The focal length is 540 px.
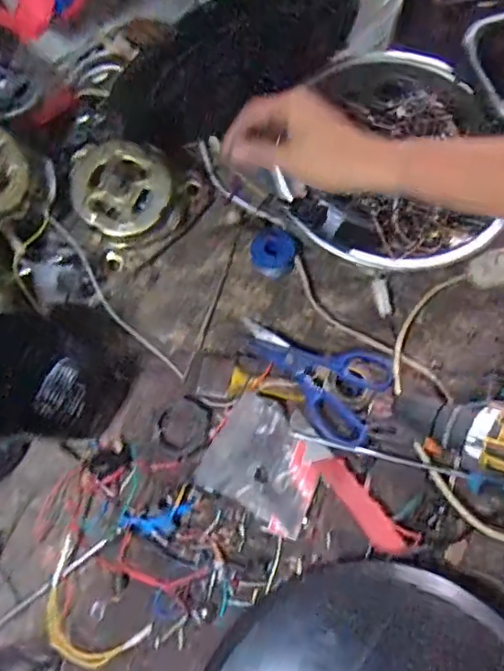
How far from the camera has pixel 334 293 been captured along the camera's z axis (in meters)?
0.659

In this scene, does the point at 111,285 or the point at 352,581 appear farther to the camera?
the point at 111,285

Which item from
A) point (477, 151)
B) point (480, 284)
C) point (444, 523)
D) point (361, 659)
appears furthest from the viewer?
point (480, 284)

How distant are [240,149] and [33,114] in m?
0.426

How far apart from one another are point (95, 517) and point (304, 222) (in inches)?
15.09

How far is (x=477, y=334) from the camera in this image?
0.631 metres

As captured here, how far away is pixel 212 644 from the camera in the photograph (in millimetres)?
534

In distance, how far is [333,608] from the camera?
50.9 centimetres

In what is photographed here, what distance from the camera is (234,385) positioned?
1.956ft

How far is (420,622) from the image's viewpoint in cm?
48.7

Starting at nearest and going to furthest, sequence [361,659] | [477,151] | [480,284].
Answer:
[477,151], [361,659], [480,284]

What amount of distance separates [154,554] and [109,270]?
0.326m

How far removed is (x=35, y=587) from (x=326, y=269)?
0.465 metres

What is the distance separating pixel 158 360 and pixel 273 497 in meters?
0.203

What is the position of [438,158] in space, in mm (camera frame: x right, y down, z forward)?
(134, -127, 374)

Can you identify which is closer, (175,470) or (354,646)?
(354,646)

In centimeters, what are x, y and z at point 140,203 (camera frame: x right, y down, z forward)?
(-12.8, -15.3, 62.1)

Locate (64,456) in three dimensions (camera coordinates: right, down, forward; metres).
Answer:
(-0.206, 0.132, 0.620)

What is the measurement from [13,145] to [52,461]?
1.112 feet

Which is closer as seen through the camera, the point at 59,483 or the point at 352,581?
the point at 352,581

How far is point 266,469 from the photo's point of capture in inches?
22.00

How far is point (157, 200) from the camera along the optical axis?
0.613 m

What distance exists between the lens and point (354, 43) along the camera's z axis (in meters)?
0.647
